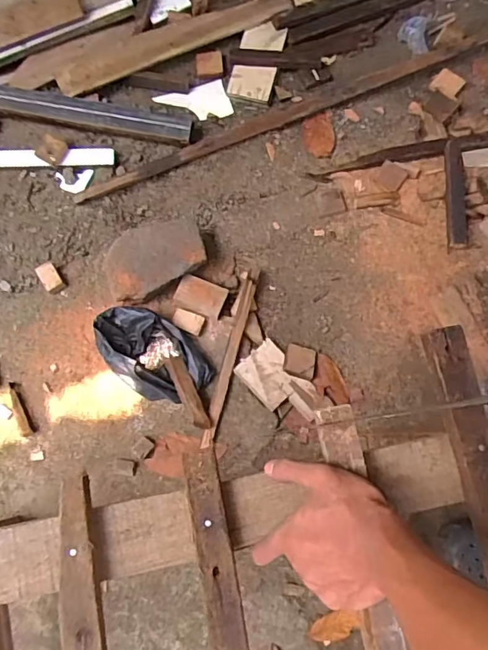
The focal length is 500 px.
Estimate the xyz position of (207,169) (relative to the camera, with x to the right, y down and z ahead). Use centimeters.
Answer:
(-7.9, -33.9, 108.8)

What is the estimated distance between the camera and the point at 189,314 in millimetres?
988

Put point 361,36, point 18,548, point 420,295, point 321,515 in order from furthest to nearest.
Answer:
point 361,36
point 420,295
point 18,548
point 321,515

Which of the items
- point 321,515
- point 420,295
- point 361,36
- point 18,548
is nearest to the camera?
point 321,515

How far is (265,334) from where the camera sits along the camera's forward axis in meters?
1.029

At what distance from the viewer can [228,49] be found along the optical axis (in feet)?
3.656

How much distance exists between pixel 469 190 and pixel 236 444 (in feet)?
2.399

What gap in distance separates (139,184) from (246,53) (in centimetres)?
37.3

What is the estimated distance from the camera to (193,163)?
3.558ft

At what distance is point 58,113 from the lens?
41.23 inches

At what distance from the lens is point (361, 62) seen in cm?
112.7

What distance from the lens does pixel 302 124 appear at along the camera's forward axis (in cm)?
109.5

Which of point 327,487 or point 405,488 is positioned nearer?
point 327,487

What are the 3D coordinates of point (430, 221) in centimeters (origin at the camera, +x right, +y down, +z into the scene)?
(39.9, -22.1, 106.6)

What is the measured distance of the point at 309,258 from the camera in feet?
3.452

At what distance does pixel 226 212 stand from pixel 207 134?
0.625 ft

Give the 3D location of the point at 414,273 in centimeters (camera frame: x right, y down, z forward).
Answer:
(35.4, -10.6, 103.4)

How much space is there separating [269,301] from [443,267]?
0.370 metres

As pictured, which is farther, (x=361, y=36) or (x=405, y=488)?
(x=361, y=36)

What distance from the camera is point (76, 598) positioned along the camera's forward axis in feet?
1.364

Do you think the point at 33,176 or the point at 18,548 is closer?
the point at 18,548

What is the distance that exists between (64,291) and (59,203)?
0.657ft

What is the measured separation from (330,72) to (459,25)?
329 millimetres
